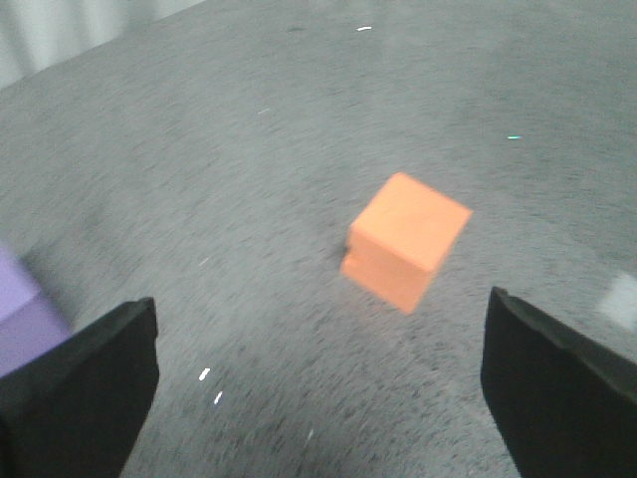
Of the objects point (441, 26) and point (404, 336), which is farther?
point (441, 26)

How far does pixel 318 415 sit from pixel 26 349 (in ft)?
0.60

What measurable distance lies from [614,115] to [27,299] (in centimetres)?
53.5

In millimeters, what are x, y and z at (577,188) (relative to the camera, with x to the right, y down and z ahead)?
(228, -25, 435)

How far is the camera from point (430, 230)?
1.053 ft

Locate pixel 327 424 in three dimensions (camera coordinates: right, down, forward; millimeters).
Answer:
(5, 128, 303)

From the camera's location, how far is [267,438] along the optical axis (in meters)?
0.30

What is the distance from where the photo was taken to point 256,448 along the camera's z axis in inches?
11.51

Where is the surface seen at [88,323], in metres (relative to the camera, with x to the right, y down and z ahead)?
(-0.156, 0.072, 0.333)

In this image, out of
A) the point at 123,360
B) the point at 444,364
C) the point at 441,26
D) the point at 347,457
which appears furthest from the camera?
the point at 441,26

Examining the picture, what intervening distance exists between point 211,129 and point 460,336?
0.914ft

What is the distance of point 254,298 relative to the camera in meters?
0.35

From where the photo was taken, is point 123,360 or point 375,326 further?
point 375,326

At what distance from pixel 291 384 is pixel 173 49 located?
1.231 ft

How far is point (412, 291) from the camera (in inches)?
12.94

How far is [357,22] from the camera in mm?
573

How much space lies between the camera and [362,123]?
47.0 cm

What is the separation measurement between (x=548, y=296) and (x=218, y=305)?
24.4cm

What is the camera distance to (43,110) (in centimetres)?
45.1

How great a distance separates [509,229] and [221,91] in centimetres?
29.8

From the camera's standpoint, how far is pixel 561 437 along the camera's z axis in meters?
0.08

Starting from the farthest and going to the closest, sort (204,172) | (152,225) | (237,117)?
(237,117)
(204,172)
(152,225)

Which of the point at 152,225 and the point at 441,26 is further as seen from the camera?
the point at 441,26
